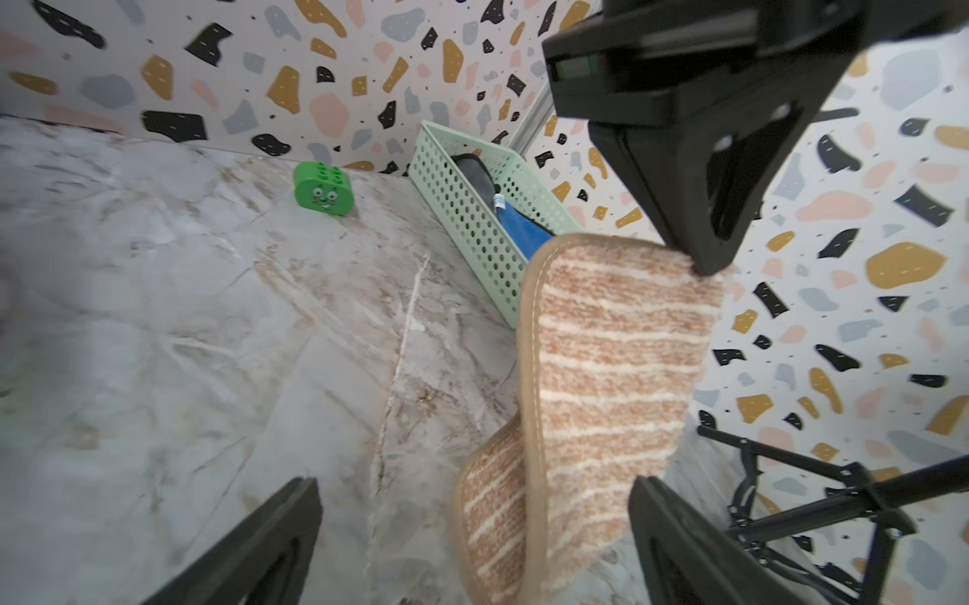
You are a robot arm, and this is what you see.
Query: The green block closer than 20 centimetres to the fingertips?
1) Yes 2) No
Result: 2) No
